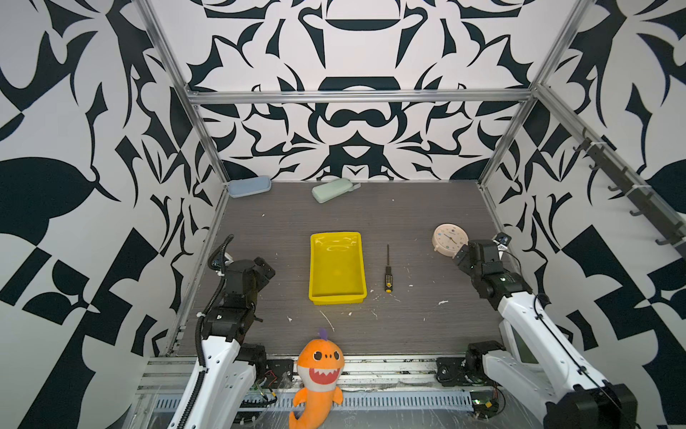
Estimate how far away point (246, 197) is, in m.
1.176
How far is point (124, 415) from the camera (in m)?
0.692
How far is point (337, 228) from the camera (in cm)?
109.8
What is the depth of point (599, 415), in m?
0.381
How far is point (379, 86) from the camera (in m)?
0.948
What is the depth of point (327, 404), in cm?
66.5
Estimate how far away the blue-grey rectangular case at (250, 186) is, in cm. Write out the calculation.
Endpoints: (229, 189), (271, 182)
Real size ≈ 18.1 cm
Size in the image = sqrt((271 - 229)^2 + (189 - 182)^2) = 43 px
Focal length ≈ 270 px
Depth = focal length * real size / size in the image = 270 * 18.1 / 43 = 113.7 cm
